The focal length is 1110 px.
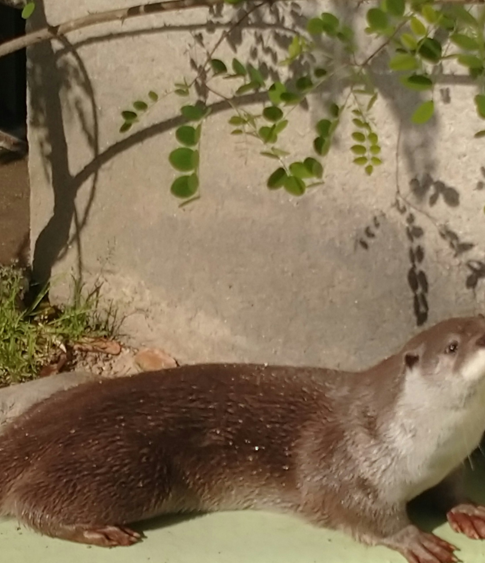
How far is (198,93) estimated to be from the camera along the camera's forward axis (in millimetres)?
2674

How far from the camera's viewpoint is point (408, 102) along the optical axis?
2.19m

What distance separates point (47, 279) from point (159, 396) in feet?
4.59

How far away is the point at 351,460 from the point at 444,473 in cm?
17

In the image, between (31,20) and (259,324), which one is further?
(31,20)

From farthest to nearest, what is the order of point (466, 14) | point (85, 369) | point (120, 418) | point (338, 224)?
point (85, 369) > point (338, 224) > point (120, 418) > point (466, 14)

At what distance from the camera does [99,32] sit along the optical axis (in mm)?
2909

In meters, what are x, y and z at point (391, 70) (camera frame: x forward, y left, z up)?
(2.13, -0.28, 0.40)

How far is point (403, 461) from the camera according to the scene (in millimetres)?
1964

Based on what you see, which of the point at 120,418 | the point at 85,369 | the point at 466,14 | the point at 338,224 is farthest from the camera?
the point at 85,369

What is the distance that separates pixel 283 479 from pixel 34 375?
3.76 ft

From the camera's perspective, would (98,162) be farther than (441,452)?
Yes

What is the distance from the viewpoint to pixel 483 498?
2.15 m

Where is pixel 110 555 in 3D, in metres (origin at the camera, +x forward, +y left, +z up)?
(1.90, 0.23, -0.48)

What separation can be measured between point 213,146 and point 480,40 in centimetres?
102

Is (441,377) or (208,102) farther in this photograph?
(208,102)

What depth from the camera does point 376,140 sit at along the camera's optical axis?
2.15 m

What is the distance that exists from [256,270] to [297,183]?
0.77 m

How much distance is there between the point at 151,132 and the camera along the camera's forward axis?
2.87 meters

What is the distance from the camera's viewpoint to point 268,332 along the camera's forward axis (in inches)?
104

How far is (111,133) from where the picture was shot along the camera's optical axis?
3.00 metres

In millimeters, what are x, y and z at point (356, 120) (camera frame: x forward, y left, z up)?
(2125, -216, 303)

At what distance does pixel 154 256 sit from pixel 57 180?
49 centimetres
